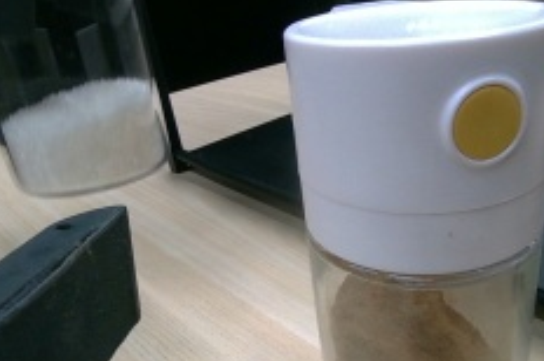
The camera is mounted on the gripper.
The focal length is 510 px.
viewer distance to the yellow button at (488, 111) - 101mm
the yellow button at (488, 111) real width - 15mm
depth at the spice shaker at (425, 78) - 98mm
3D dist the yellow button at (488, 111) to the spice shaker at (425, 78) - 15mm
